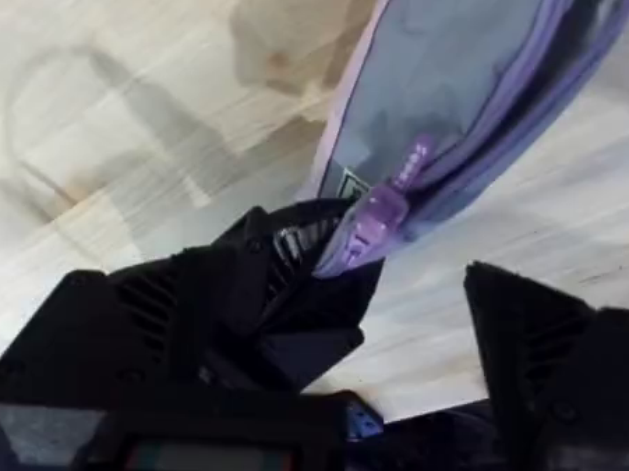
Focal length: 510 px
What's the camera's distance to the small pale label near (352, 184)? About 258mm from the camera.
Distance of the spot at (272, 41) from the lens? Roughly 274mm.
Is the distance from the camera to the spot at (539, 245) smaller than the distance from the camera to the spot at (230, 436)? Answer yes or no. No.
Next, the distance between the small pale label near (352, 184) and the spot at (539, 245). Around 182mm.
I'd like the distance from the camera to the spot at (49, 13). The camera is 275mm from the spot at (49, 13).
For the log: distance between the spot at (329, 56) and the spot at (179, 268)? My estimate is 187mm.
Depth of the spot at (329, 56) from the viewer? 278mm, roughly.
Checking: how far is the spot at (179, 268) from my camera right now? It's about 130mm away.
